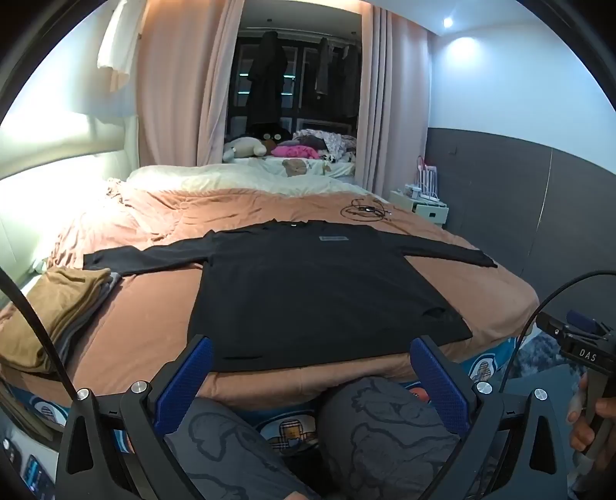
the orange bedspread at (153, 300) ↔ the spot at (295, 111) distance (centimeters) = 263
depth to the orange bedspread at (153, 300) (centimeters) = 42
the black long-sleeved shirt at (319, 296) camera range (centimeters) = 47
the spot at (307, 199)/the spot at (431, 390) farther from lens = spot at (307, 199)
the spot at (203, 292) to the spot at (431, 390) dist (centimeters) = 46
